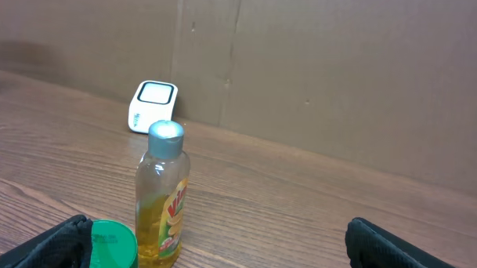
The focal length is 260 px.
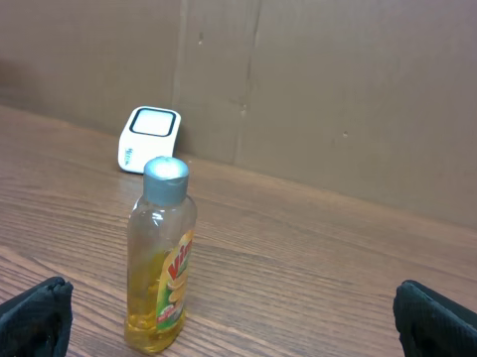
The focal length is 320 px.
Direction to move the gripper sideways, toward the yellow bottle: left.
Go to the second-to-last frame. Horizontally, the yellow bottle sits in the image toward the left.
